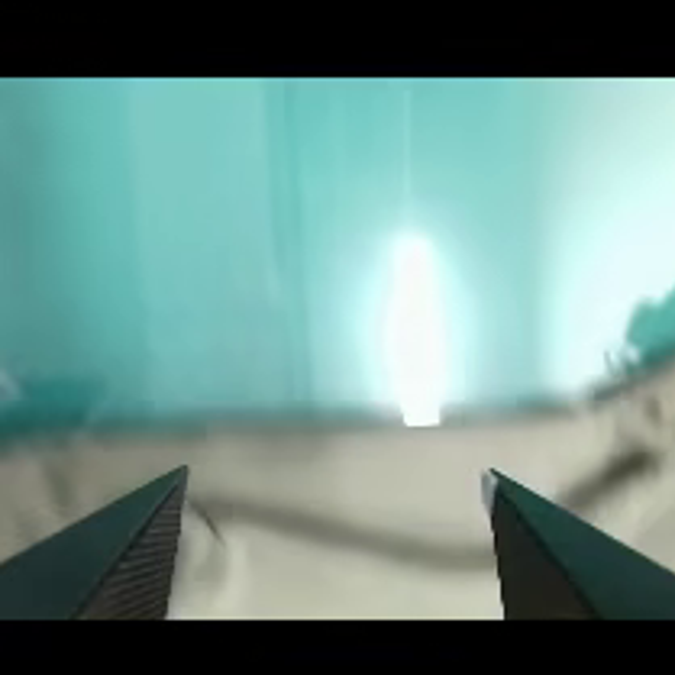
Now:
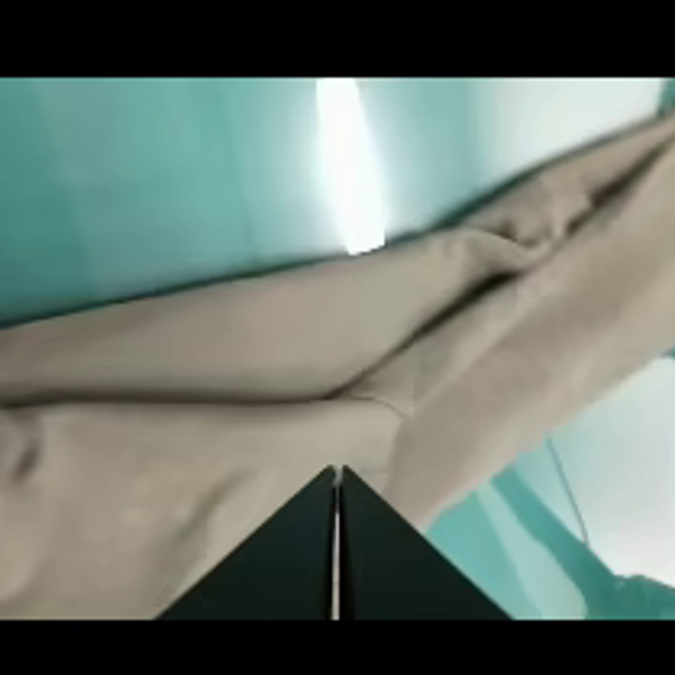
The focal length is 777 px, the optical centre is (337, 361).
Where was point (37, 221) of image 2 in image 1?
[231, 324]
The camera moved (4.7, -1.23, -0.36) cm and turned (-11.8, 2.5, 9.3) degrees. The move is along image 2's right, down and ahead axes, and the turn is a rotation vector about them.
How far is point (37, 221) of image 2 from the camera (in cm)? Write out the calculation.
Same point in image 1: (231, 324)
Lens distortion: small
Corrected for the turn = (231, 324) rotated by (11.8, -2.5, -9.3) degrees = (175, 181)
Disparity in x = 175 - 37 = 138 px
Pixels from centre = 175 - 337 = -162 px
Depth = (focal length × move right - pixels from centre × move ahead) / disparity = (777 × 4.7 - (-162) × (-0.36)) / 138 = (3651.9 - 58.32) / 138 = 3593.58 / 138 = 26.0 cm
